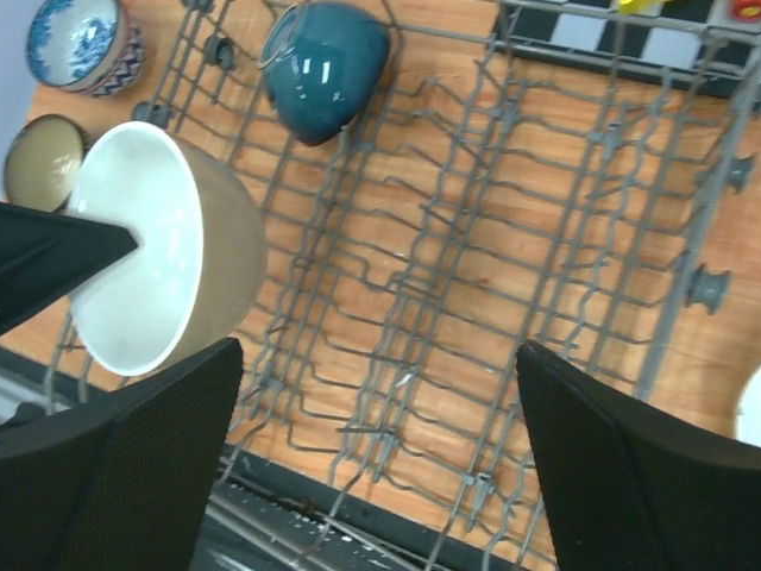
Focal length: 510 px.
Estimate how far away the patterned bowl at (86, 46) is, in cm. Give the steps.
Actual size: about 12.2 cm
Opposite edges: (26, 48), (143, 48)
Size in pixels = 143 - 26 = 117 px
Depth = focal length * actual size / size in pixels = 510 * 12.2 / 117 = 53.2 cm
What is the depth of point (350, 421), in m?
0.444
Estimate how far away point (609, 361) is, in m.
0.388
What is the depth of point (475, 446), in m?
0.411
